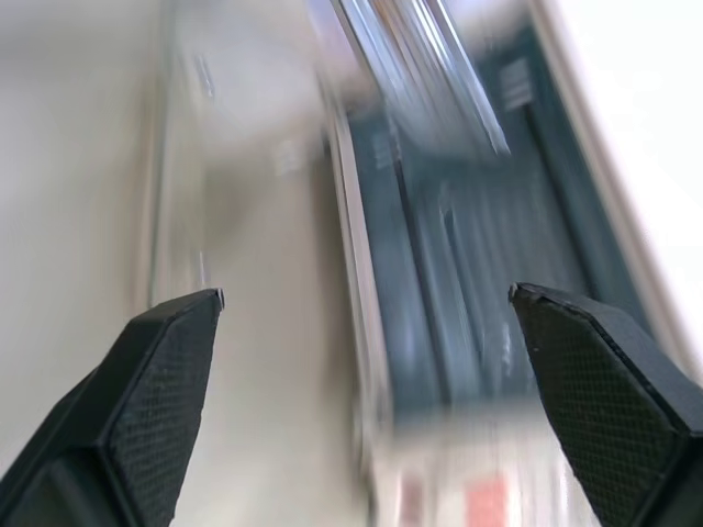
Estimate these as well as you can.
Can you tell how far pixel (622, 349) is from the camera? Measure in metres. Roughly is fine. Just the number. 0.07
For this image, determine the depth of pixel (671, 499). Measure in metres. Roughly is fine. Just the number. 0.06
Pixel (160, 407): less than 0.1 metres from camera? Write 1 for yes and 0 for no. 1
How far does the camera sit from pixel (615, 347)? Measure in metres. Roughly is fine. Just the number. 0.07
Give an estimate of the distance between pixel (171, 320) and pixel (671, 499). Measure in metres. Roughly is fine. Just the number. 0.08
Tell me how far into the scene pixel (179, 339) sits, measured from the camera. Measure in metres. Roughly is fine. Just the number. 0.08
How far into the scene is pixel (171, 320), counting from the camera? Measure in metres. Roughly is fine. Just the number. 0.07
